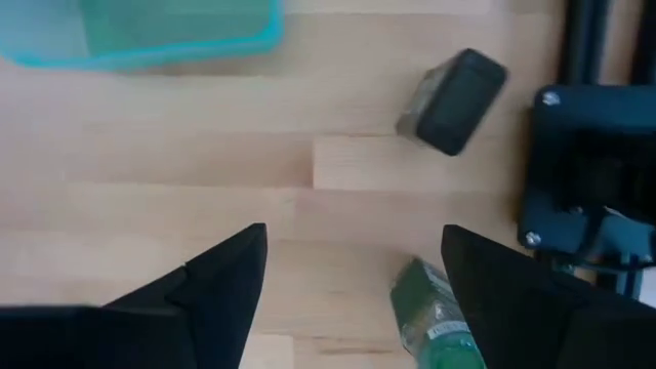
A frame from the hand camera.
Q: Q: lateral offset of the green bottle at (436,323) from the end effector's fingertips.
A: right: 5.7 cm
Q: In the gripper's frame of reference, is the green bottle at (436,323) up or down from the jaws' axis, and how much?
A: down: 9.7 cm
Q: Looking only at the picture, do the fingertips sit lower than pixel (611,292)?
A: no
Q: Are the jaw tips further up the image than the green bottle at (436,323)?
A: yes
